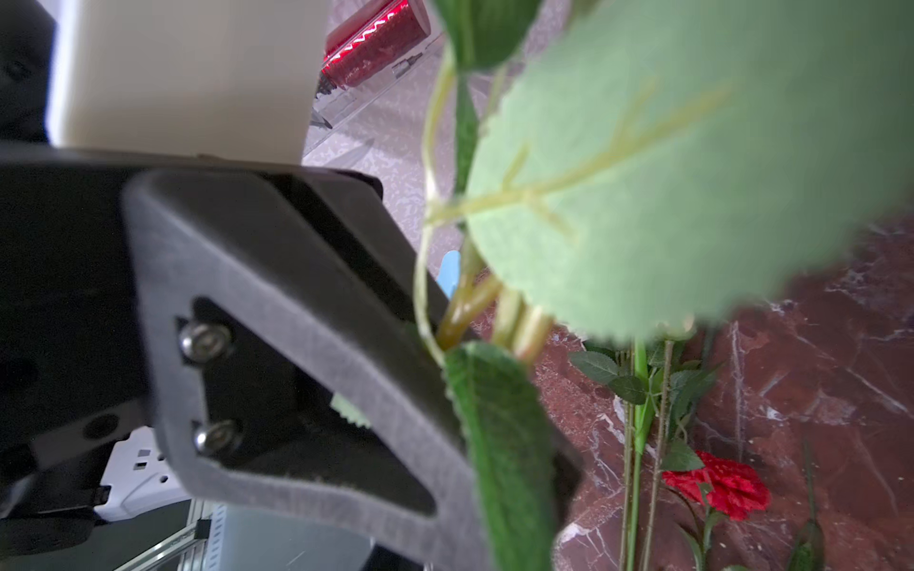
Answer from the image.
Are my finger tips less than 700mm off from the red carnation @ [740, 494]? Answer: Yes
